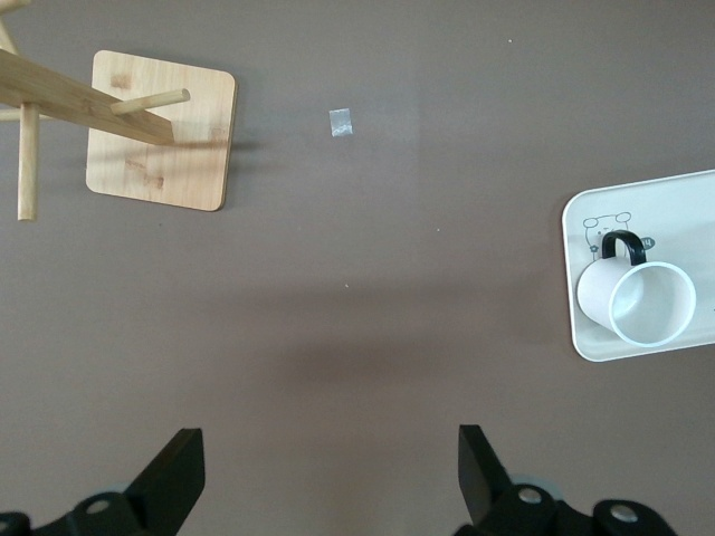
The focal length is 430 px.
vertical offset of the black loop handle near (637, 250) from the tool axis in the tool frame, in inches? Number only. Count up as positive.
+2.3
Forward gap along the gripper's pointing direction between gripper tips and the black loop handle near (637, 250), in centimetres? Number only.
30.7
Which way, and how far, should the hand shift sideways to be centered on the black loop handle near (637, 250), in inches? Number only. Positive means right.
+12.1
